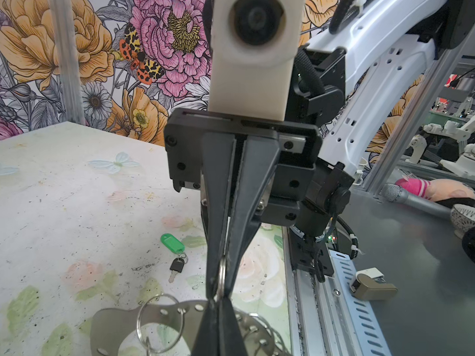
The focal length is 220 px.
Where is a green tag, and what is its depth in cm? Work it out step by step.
Location: (171, 242)
Endpoints: (162, 235), (182, 252)
Size in pixels = sqrt((182 - 162)^2 + (252 - 235)^2) = 26 px
Real size: about 4.6 cm
Depth = focal length * real size / size in pixels = 220 * 4.6 / 26 = 38.9 cm
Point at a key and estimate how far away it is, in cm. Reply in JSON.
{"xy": [178, 263], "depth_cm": 33.6}
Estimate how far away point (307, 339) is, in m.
0.281
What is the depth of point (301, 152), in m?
0.148
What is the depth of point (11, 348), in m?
0.219
